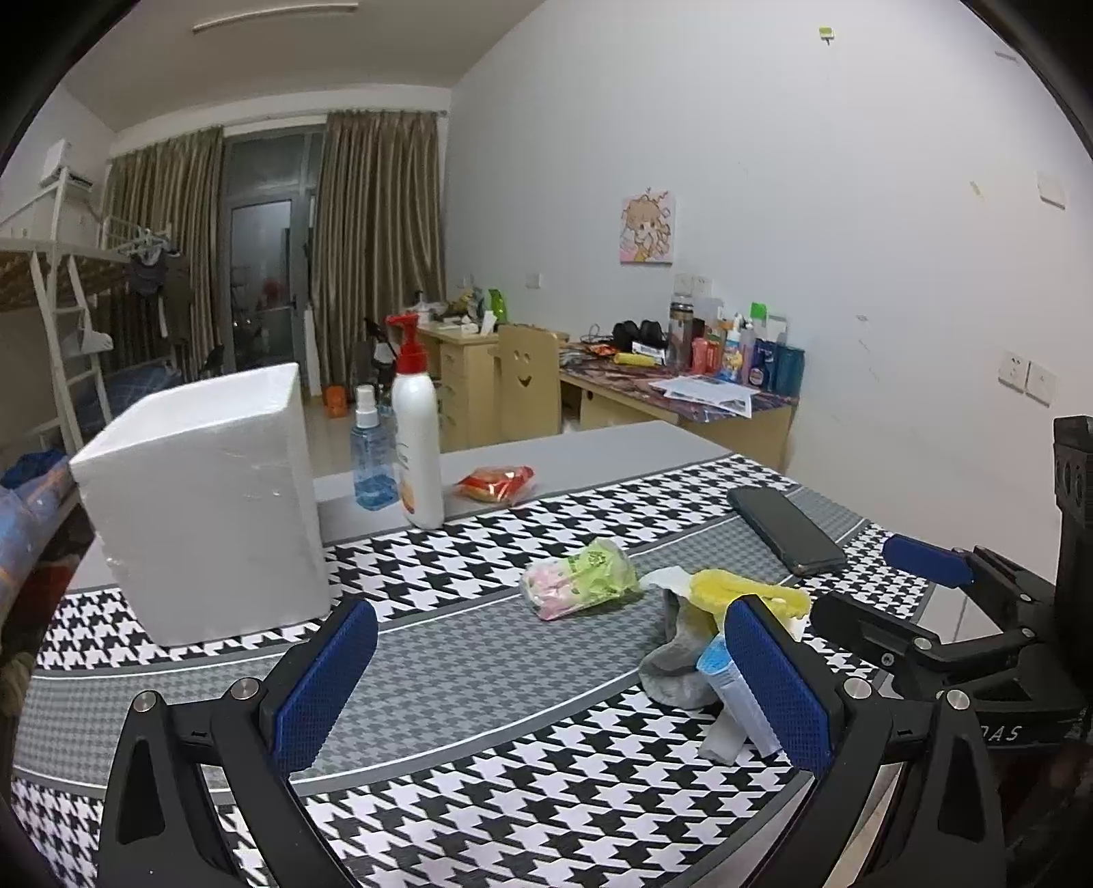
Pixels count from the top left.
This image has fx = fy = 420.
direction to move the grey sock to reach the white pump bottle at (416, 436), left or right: left
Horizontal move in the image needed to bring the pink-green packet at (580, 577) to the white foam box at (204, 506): left.
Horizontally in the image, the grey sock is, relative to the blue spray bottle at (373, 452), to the right.
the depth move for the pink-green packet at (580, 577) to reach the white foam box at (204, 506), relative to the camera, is closer
